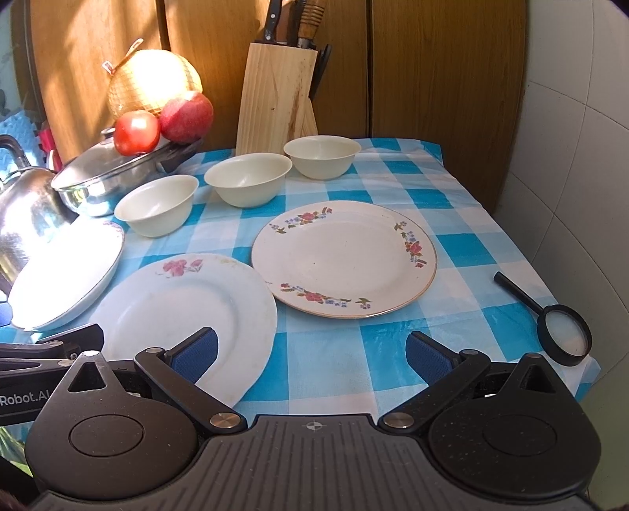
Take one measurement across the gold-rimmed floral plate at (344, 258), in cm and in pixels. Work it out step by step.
Real size ≈ 17.1 cm
Edge pixels: (251, 260), (437, 260)
Apparent size = 437 − 251 = 186 px
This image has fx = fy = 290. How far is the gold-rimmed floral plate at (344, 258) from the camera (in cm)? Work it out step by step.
Depth = focal length × real size / apparent size = 290 × 17.1 / 186 = 26.7 cm
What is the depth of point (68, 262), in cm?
29.9
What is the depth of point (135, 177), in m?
0.354
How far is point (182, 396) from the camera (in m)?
0.064
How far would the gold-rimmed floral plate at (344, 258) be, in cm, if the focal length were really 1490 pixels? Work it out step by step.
Depth = focal length × real size / apparent size = 1490 × 17.1 / 186 = 137.0 cm
